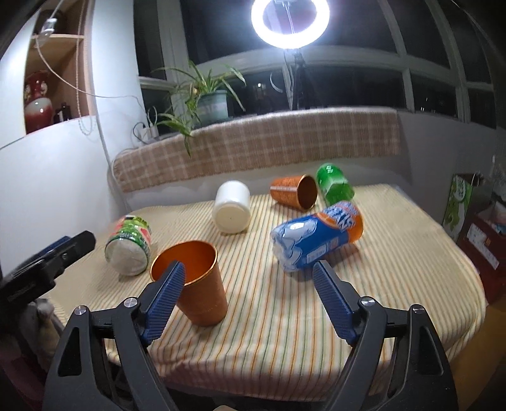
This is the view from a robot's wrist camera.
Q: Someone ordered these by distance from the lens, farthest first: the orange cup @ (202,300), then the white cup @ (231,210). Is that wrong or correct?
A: wrong
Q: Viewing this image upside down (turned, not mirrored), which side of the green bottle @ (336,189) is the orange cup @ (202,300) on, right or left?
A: right
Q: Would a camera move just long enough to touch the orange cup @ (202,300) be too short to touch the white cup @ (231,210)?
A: yes
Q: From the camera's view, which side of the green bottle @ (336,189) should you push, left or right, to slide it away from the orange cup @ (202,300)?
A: left
